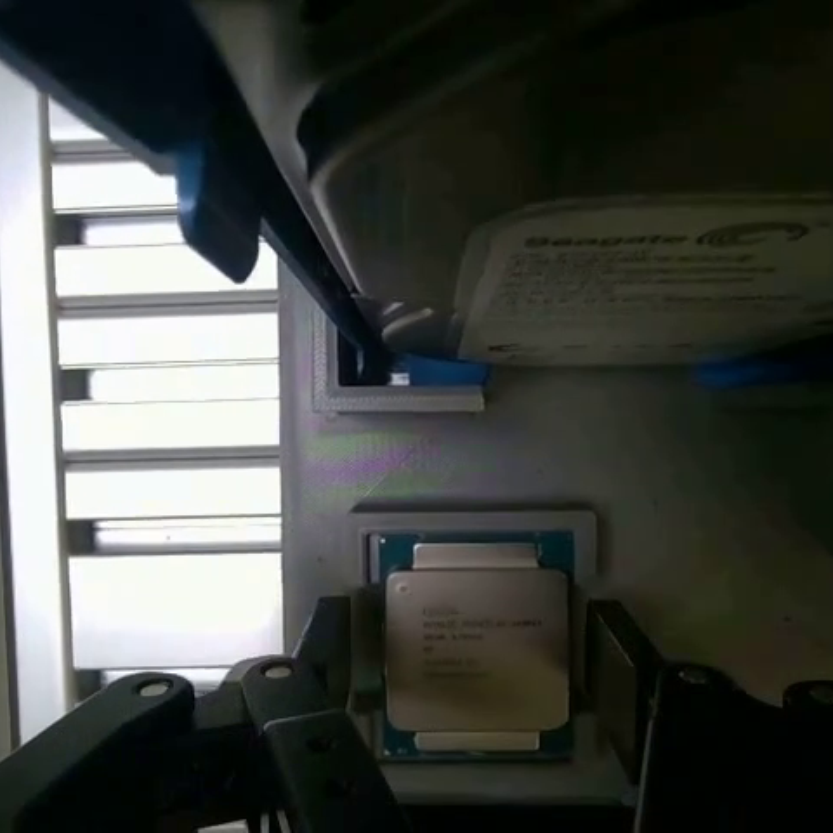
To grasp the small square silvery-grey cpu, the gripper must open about 4 centimeters.
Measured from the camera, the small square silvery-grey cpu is 16 centimeters away.
